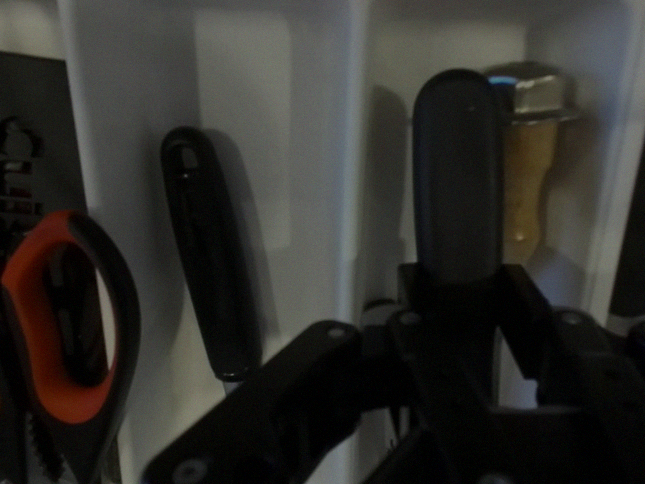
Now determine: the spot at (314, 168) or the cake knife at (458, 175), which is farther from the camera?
The spot at (314, 168).
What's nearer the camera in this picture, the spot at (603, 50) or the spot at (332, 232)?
The spot at (603, 50).
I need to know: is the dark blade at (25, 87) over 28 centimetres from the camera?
No.
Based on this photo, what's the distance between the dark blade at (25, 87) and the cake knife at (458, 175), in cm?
17.0 centimetres.
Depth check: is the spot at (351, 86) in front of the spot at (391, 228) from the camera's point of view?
Yes.
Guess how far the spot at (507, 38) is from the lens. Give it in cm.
19.3 centimetres.
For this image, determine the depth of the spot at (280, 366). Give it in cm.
10.7 centimetres.
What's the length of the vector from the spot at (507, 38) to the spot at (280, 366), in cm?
16.1 centimetres.
